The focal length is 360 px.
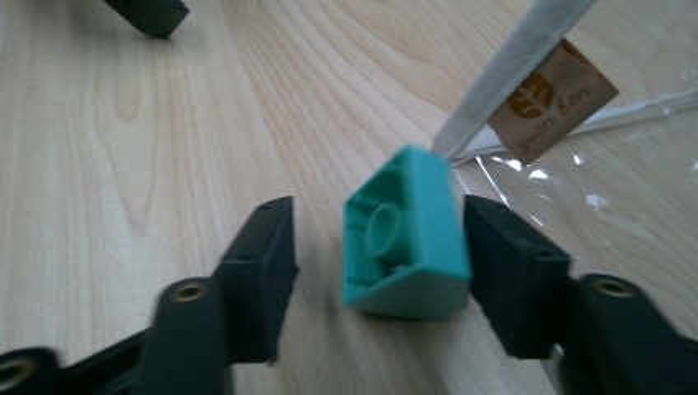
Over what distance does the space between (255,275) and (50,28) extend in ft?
0.56

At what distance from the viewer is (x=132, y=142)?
127mm

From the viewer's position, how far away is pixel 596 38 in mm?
190

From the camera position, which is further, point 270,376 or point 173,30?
point 173,30

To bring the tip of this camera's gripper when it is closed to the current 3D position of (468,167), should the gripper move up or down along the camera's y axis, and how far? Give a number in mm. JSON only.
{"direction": "up", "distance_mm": 18}

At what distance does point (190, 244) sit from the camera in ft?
0.36

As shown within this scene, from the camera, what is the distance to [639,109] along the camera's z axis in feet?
0.52

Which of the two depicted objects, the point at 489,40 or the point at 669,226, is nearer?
the point at 669,226

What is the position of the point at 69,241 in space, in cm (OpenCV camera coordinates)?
(-8.3, 1.3, 10.6)

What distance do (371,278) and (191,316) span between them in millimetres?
47

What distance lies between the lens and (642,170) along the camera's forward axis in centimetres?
14.1

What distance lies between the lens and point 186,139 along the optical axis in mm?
130

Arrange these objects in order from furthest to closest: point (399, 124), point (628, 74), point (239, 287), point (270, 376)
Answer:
point (628, 74) → point (399, 124) → point (270, 376) → point (239, 287)

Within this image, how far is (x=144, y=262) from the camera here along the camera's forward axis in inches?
4.10

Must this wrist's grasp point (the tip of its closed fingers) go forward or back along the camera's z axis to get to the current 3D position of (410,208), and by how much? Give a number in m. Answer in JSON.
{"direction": "back", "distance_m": 0.037}

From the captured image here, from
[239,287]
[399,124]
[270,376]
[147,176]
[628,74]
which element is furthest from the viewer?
[628,74]

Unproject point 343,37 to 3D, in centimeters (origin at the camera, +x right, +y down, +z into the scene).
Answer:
(-0.2, -7.8, 17.2)

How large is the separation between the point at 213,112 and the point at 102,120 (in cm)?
3.9

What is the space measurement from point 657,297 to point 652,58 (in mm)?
139

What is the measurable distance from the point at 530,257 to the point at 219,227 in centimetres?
8.8

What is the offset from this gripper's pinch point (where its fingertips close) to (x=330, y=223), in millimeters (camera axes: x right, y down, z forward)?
(-15, 2, 4)

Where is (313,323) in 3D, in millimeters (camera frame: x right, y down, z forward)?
(-10, 35, 99)

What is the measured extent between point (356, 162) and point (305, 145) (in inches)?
0.79

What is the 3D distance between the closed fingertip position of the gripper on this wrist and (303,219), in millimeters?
24

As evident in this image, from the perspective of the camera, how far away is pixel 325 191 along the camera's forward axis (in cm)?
12.3

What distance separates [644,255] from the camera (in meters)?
0.12

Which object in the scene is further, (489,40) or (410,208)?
(489,40)
